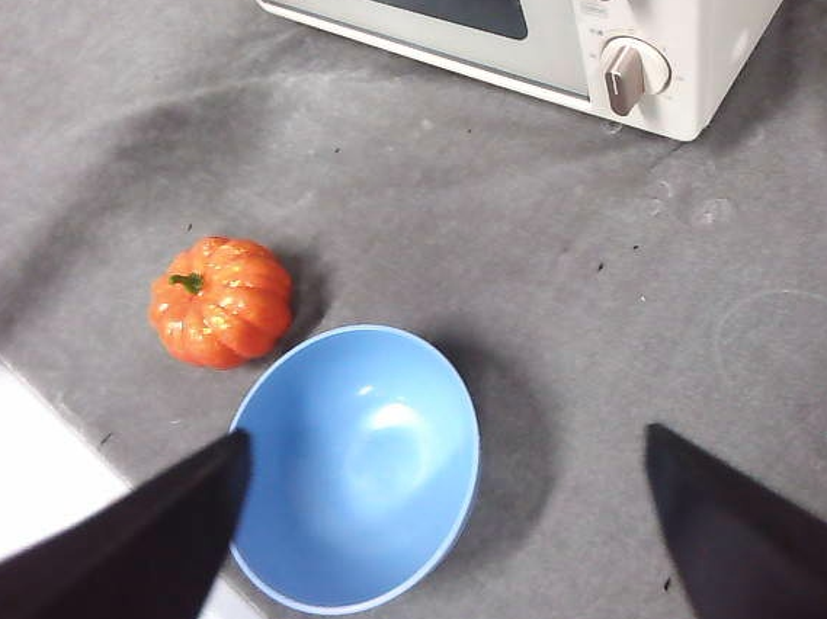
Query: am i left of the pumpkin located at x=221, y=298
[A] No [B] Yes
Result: [A]
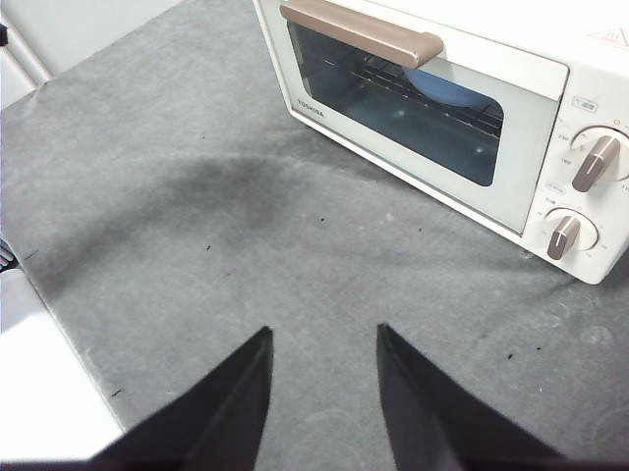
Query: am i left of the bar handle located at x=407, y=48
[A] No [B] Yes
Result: [B]
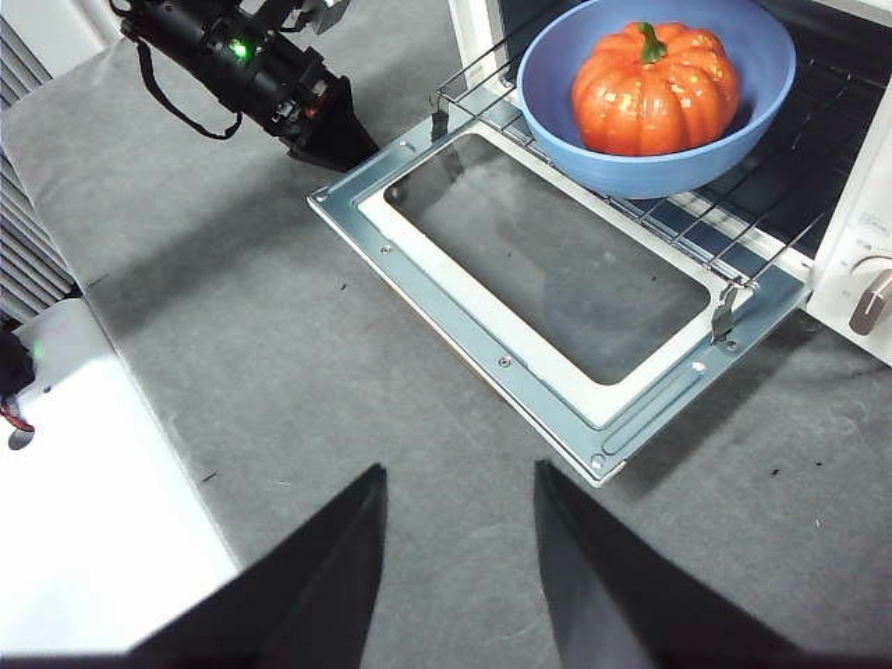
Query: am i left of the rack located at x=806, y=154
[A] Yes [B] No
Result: [A]
